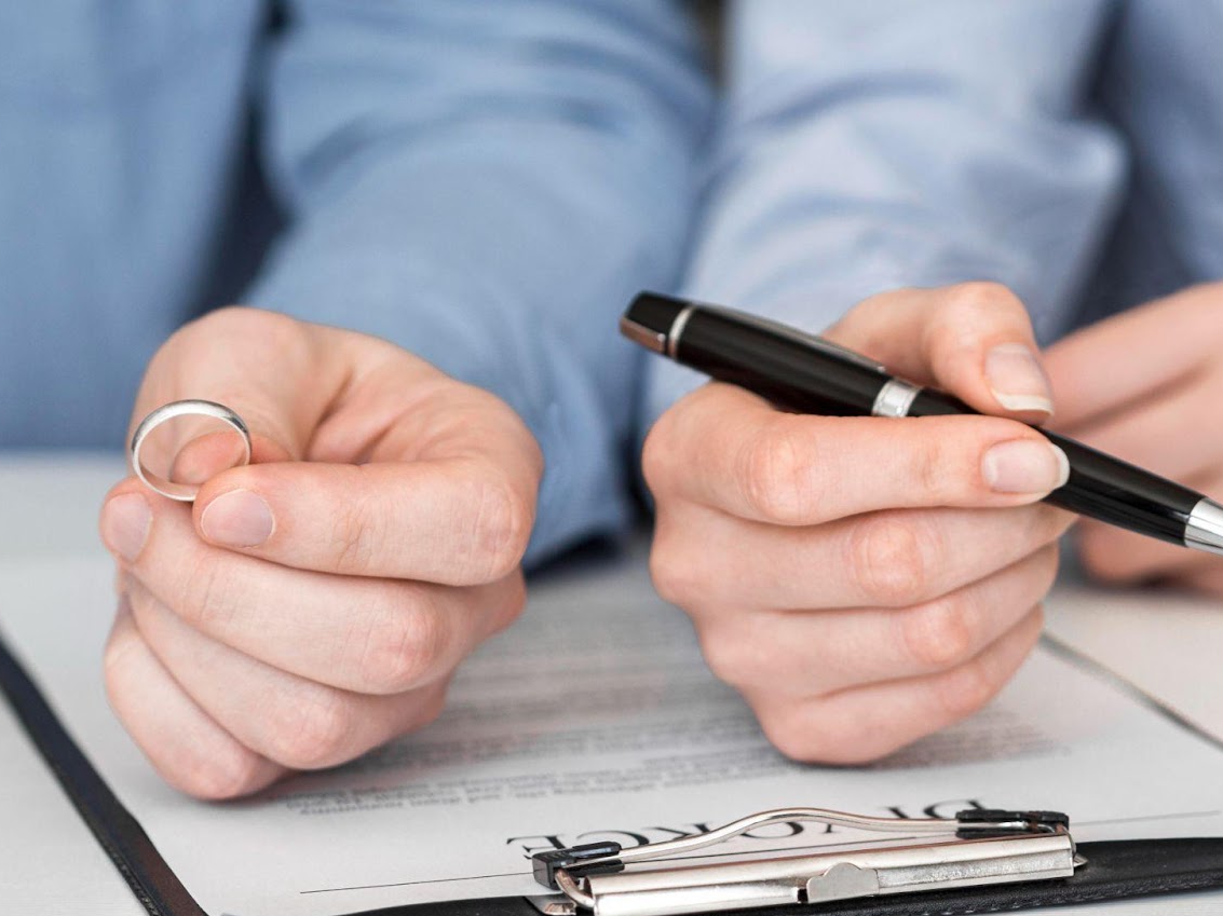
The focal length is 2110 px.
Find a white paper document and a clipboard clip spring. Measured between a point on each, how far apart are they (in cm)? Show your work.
White paper document: at (606, 754), depth ≈ 42.9 cm
Clipboard clip spring: at (809, 871), depth ≈ 36.2 cm
Difference across the image ≈ 3.7 cm
Depth difference = 42.9 - 36.2 = 6.7 cm
Distance = sqrt(difference across the image^2 + depth difference^2) = sqrt(3.7^2 + 6.7^2) = 7.7 cm
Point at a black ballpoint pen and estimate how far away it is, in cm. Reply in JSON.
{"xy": [891, 396], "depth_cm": 42.2}
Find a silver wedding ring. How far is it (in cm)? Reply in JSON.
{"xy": [170, 417], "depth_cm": 38.8}
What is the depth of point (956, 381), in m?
0.416
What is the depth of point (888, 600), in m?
0.414
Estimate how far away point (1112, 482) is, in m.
0.402
